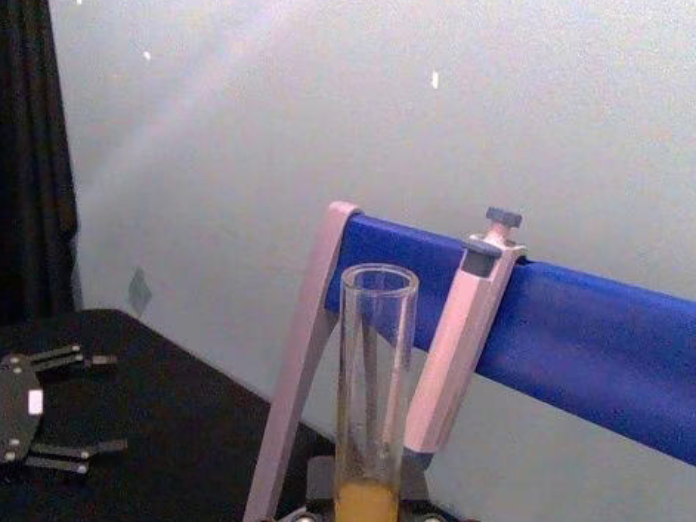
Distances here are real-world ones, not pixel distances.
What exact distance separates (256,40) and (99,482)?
445 mm

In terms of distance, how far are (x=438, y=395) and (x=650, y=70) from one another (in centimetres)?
23.3

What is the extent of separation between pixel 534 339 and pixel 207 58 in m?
0.507

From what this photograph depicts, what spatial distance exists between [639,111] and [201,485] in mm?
450

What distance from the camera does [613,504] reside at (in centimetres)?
40.6

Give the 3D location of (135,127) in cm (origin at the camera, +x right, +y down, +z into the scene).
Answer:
(-28.4, -17.7, 77.9)

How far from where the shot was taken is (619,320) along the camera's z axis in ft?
0.902

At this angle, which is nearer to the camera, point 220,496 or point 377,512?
point 377,512

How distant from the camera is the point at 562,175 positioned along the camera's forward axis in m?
0.399

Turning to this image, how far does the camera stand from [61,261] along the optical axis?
95.9 centimetres

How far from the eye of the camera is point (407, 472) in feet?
0.474

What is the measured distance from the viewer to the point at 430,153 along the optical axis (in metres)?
0.470

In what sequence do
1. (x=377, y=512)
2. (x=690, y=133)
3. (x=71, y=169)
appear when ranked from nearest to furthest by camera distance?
(x=377, y=512), (x=690, y=133), (x=71, y=169)

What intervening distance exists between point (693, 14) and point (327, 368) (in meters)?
0.419

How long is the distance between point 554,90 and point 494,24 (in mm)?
68

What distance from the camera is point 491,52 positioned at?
16.60 inches

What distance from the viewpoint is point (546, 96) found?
399 mm

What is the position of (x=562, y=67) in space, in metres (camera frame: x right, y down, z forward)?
(0.141, -0.127, 0.389)

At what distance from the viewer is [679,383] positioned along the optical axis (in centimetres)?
25.5

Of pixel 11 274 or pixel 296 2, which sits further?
pixel 11 274

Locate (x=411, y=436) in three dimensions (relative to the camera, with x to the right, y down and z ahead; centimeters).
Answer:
(3.4, 9.4, 30.8)

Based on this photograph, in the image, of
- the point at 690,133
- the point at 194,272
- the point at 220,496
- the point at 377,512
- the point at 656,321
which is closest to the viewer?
the point at 377,512

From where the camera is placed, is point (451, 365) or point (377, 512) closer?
point (377, 512)
